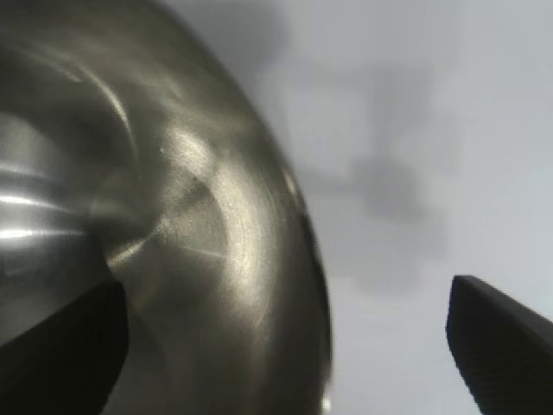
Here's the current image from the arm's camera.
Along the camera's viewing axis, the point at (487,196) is 19.5cm out.
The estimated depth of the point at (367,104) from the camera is 20.7cm.
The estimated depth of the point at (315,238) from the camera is 21.4cm.
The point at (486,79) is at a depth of 19.4cm.
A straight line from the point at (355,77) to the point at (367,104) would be 1.4cm long.
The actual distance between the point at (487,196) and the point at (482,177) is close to 0.9cm.
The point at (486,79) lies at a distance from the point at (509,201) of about 5.4cm.
